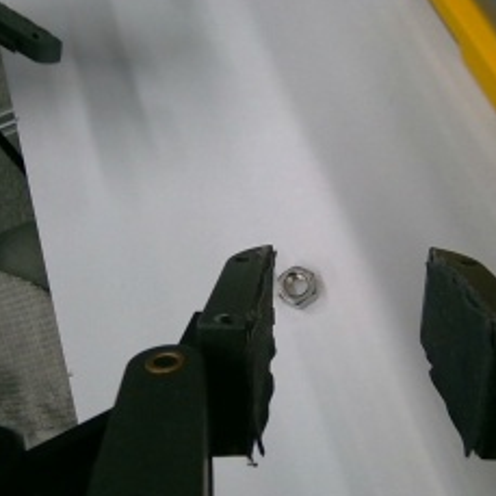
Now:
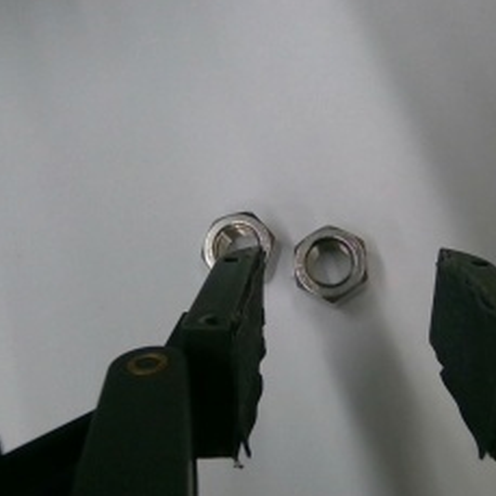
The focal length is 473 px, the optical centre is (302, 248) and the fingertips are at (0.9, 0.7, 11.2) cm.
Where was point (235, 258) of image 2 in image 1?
[245, 258]
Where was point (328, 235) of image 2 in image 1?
[294, 271]
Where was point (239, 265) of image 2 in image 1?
[250, 265]
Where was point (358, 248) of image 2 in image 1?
[311, 277]
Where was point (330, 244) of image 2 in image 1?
[295, 276]
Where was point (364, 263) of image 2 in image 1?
[314, 285]
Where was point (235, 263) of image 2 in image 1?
[246, 262]
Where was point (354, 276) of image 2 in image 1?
[308, 291]
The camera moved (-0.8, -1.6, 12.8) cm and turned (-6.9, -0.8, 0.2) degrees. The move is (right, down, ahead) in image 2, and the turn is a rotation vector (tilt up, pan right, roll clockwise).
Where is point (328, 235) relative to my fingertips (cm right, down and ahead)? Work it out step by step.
In image 1: (294, 271)
Lens distortion: small, but the parallax is too slight for a reliable depth
Estimated depth ≈ 14.2 cm
Right of the camera = (x - centre x) × depth / focal length = (328 - 302) × 14.2 / 473 = 0.8 cm
Down from the camera = (y - centre y) × depth / focal length = (235 - 248) × 14.2 / 473 = -0.4 cm
Offset = (right, down, depth) - fingertips = (0.8, -0.4, 14.2) - (0.9, 0.7, 11.2) = (-0.1, -1.1, 3.0) cm
Would the fingertips close on that exact spot? no
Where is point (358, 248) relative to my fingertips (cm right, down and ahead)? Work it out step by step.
In image 1: (311, 277)
Lens distortion: small
Without the rotation = (311, 277) rotated by (6.9, 0.8, -0.2) degrees = (318, 220)
Shift in x = 318 - 358 = -40 px
Pixels from centre = 318 - 302 = 16 px
Depth = (focal length × move right - pixels from centre × move ahead) / shift = (473 × (-0.8) - 16 × 12.8) / (-40) = (-378.4 - 204.8) / (-40) = -583.2 / (-40) = 14.6 cm
Right of the camera = (x - centre x) × depth / focal length = (358 - 302) × 14.6 / 473 = 1.7 cm
Down from the camera = (y - centre y) × depth / focal length = (248 - 248) × 14.6 / 473 = 0.0 cm
Offset = (right, down, depth) - fingertips = (1.7, 0.0, 14.6) - (0.9, 0.7, 11.2) = (0.8, -0.7, 3.4) cm
Would the fingertips close on that exact spot? no
